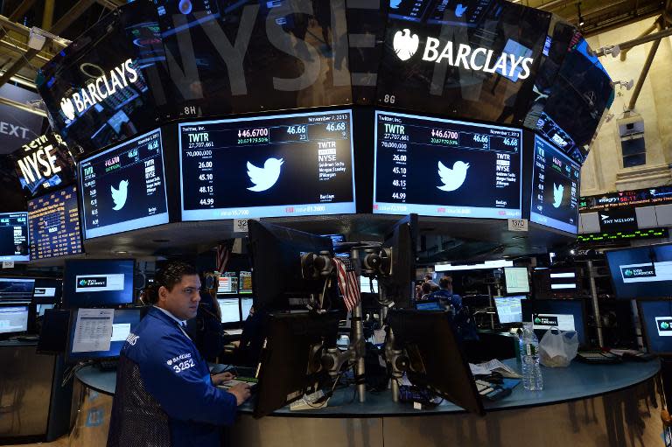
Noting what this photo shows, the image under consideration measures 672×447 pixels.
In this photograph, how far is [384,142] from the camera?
284 centimetres

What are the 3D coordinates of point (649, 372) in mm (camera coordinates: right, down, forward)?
(1889, 896, 2600)

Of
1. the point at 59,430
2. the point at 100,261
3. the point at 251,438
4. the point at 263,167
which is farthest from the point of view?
the point at 59,430

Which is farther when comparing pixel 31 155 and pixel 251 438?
pixel 31 155

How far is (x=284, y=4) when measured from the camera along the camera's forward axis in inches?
104

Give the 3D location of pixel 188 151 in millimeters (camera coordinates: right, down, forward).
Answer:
(-989, -481, 2895)

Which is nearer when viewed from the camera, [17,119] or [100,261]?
[100,261]

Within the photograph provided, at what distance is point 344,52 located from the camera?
8.76ft

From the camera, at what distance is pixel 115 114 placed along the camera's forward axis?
328cm

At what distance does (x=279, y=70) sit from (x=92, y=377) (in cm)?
243

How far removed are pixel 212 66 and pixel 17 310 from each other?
459 cm

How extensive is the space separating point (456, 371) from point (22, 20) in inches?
374

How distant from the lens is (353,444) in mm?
1782

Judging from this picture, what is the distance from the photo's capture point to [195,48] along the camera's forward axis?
2.82 meters

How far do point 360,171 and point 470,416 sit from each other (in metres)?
1.56

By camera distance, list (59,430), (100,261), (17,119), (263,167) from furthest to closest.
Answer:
(17,119), (59,430), (100,261), (263,167)

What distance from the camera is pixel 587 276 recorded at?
4445 mm

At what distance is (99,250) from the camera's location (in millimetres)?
4113

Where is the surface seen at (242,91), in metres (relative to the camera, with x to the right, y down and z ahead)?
(-0.61, -0.87, 2.84)

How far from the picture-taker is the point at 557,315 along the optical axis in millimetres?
3555

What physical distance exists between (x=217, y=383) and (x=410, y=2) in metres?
2.50

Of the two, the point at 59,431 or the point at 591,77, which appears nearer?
the point at 591,77

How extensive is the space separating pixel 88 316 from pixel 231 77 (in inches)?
82.7
